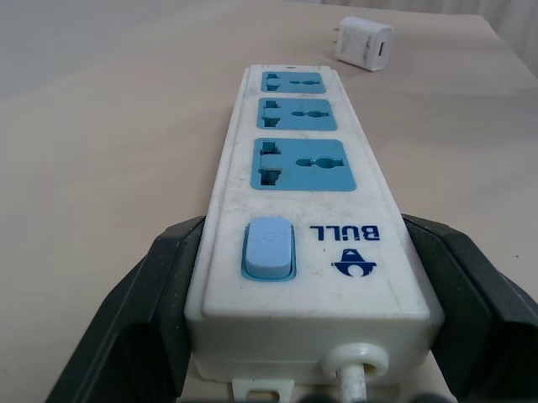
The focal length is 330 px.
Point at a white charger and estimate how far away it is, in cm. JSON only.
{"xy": [364, 44], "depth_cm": 27.4}
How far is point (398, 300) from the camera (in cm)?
7.0
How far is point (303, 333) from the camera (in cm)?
7.2
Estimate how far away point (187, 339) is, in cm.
7.2
